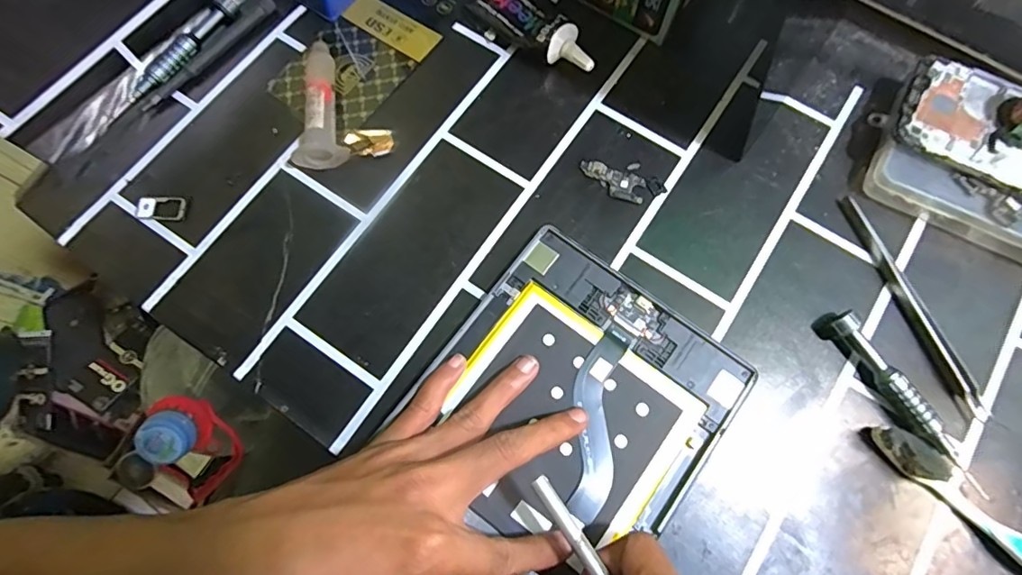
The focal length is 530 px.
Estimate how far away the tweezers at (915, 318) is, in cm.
30.6
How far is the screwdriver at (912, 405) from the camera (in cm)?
28.4
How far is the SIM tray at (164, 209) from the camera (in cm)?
31.9
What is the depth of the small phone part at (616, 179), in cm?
33.1
